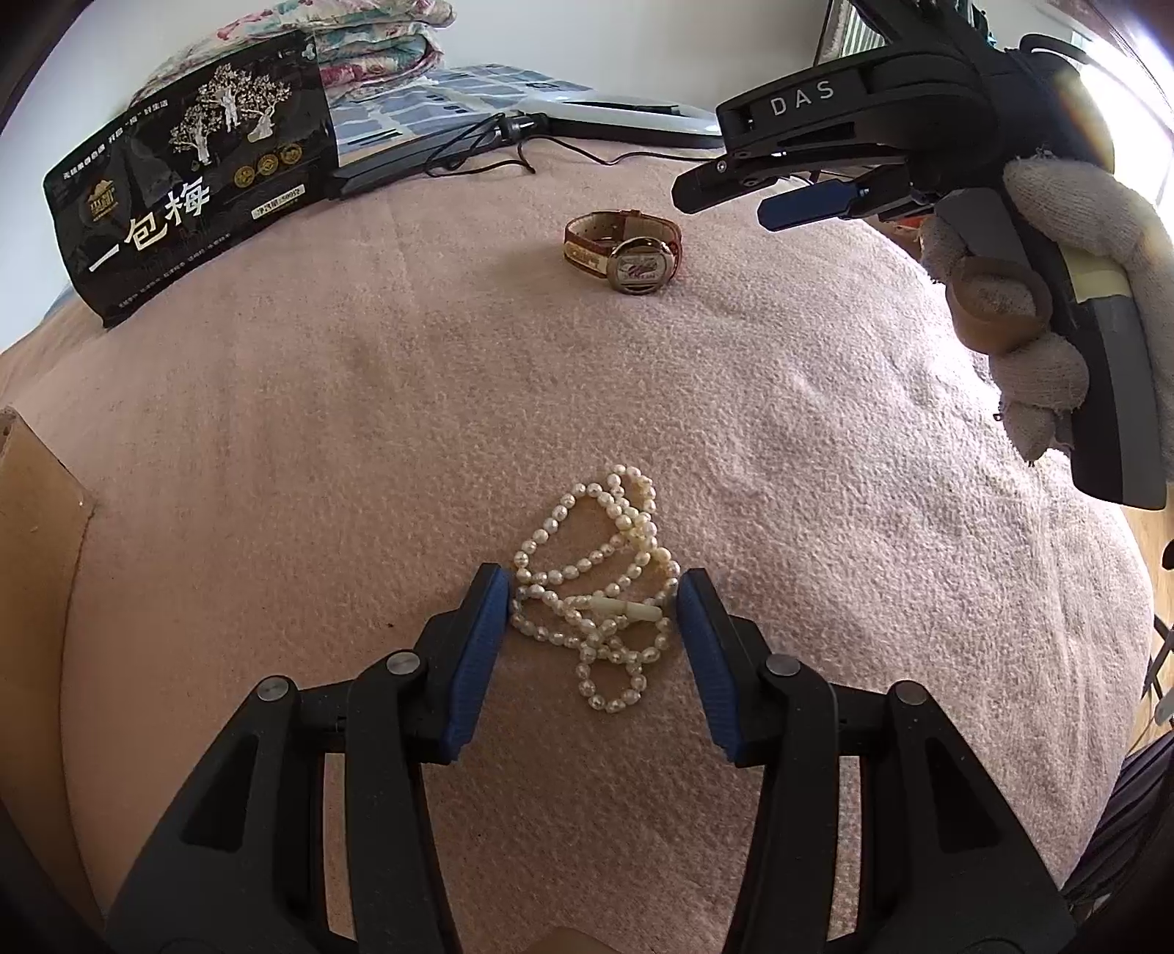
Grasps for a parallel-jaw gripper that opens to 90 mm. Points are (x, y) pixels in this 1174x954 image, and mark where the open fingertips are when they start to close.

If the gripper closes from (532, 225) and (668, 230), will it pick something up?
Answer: No

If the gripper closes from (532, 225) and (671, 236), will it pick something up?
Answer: No

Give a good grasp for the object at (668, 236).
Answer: [[544, 239], [697, 263]]

